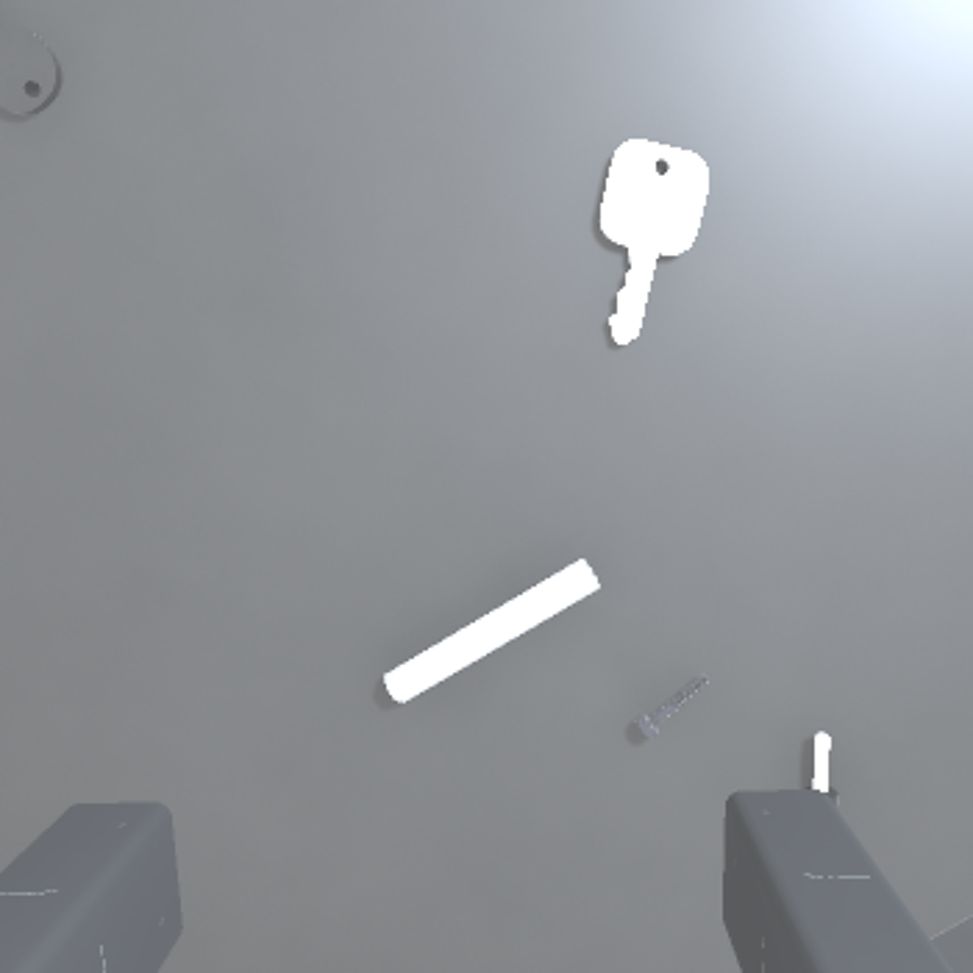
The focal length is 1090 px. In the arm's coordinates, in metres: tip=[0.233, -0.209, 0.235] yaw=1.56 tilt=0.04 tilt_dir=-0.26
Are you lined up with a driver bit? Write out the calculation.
Driver bit: at (493, 632)
Going straight down, the gripper lands at: (501, 556)
Offset right in the image ≈ -0.003 m
Offset up in the image ≈ -0.020 m
Image right, in the arm's axes = (cos(yaw), sin(yaw)) = (cos(1.56), sin(1.56)) = (0.011, 1.000)
Image up, in the arm's axes = (-sin(yaw), cos(yaw)) = (-1.000, 0.011)
Move = offset right · image right + offset up · image up = -0.003 · (0.011, 1.000) + (-0.020) · (-1.000, 0.011) = (0.020, -0.003) m
Target = tip + move = (0.233, -0.209) + (0.020, -0.003) = (0.253, -0.212) m
Length of the move = √(0.020² + (-0.003)²) = 0.02022 m
Lined up (within 0.02 m)? 0.02022 ≥ 0.02, so no
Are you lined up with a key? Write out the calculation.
Key: at (649, 218)
Going straight down, the gripper lands at: (501, 556)
Offset right in the image ≈ 0.040 m
Offset up in the image ≈ 0.087 m
Image right, in the arm's axes = (cos(yaw), sin(yaw)) = (cos(1.56), sin(1.56)) = (0.011, 1.000)
Image up, in the arm's axes = (-sin(yaw), cos(yaw)) = (-1.000, 0.011)
Move = offset right · image right + offset up · image up = 0.040 · (0.011, 1.000) + 0.087 · (-1.000, 0.011) = (-0.087, 0.041) m
Target = tip + move = (0.233, -0.209) + (-0.087, 0.041) = (0.146, -0.168) m
Length of the move = √((-0.087)² + 0.041²) = 0.096 m
Lined up (within 0.02 m)? 0.096 ≥ 0.02, so no
